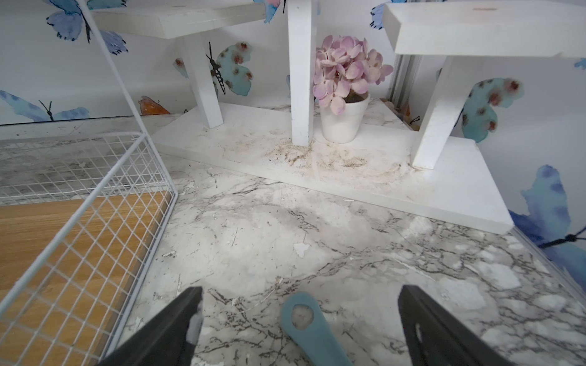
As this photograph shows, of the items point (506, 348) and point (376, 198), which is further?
point (376, 198)

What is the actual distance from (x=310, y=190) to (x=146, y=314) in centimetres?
18.7

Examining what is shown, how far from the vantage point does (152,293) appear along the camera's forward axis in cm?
17.8

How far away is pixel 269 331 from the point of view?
0.514 feet

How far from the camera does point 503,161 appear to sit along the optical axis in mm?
274

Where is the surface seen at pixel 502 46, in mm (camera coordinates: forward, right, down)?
(131, 134, -82)

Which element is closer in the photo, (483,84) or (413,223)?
(413,223)

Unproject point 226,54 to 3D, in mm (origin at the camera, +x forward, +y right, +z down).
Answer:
(400, -126, -229)

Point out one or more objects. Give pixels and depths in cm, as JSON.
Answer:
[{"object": "teal handle", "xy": [309, 329], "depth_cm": 15.4}, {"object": "white stepped stand", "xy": [368, 176], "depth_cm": 25.3}]

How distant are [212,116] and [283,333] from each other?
293 mm

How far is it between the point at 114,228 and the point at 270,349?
186mm

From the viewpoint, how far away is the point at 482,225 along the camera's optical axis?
0.210m

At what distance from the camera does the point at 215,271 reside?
7.46 inches

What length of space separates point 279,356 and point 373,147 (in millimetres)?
249

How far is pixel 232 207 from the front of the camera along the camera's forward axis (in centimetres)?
24.2

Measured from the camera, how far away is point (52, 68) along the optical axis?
0.383m

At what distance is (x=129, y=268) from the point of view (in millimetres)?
175

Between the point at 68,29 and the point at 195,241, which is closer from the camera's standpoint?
the point at 195,241
